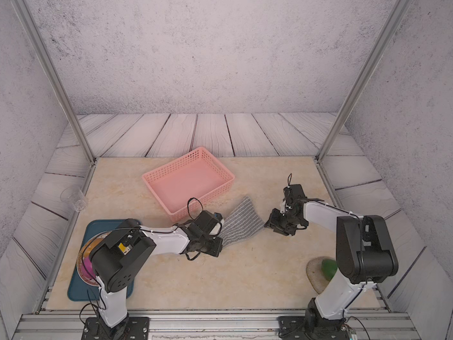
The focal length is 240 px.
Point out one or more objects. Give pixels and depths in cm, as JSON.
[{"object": "grey striped square dishcloth", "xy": [243, 220], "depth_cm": 93.0}, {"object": "green fruit", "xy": [329, 266], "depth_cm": 86.8}, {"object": "front aluminium rail", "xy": [370, 330], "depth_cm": 75.7}, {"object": "pink plastic basket", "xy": [197, 174], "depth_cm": 113.8}, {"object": "clear plastic cup", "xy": [72, 196], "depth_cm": 104.3}, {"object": "teal tray mat", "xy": [130, 286], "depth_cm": 82.7}]
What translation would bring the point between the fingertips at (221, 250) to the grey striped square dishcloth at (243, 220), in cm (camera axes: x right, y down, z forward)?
8.7, -11.0, 1.6
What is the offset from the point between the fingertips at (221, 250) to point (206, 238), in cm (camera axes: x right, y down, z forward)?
-6.0, -7.3, -10.9
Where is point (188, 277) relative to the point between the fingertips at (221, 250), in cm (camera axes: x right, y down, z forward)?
-12.2, 7.9, -5.9
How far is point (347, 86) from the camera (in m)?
0.98
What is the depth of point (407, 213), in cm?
77.5
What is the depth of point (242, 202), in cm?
98.2
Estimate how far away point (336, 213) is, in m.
0.58
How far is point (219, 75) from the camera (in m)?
0.95
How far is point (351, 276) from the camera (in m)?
0.49
